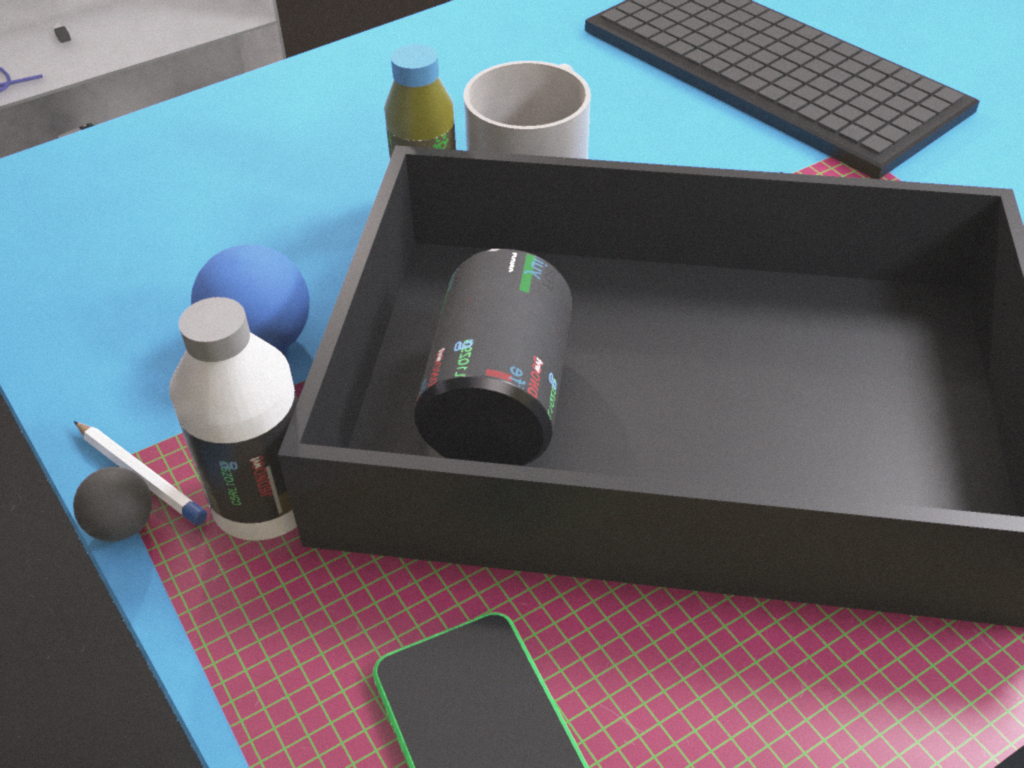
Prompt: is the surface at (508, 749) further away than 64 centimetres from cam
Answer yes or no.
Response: no

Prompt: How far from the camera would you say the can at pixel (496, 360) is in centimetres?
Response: 55.1 centimetres

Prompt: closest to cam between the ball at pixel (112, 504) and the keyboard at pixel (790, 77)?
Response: the ball

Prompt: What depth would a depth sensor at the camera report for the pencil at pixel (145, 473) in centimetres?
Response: 59.0 centimetres

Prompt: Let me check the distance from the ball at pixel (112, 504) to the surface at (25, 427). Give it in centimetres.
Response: 12.2 centimetres

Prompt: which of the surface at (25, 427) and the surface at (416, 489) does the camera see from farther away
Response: the surface at (25, 427)

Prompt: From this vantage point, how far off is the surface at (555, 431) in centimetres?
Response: 61.5 centimetres

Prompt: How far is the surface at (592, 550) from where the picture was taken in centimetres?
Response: 53.1 centimetres

